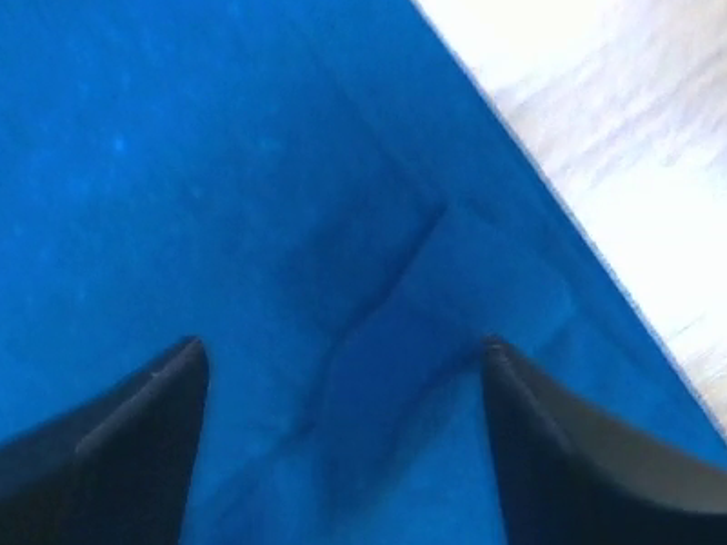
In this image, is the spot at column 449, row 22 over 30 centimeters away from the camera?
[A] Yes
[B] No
[B]
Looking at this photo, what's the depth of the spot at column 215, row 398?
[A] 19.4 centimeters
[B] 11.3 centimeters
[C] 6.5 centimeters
[A]
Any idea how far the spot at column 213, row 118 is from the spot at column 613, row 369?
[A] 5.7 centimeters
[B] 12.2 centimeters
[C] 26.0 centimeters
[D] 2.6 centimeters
[B]
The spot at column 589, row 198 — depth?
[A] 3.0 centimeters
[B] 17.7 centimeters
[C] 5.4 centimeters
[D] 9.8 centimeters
[B]
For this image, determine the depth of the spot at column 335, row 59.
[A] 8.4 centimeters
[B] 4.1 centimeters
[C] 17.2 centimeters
[C]
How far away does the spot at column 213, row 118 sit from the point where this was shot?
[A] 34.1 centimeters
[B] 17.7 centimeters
[B]
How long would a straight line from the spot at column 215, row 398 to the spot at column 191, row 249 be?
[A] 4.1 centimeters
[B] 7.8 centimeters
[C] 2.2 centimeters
[A]
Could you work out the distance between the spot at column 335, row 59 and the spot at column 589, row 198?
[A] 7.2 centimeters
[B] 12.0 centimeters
[A]
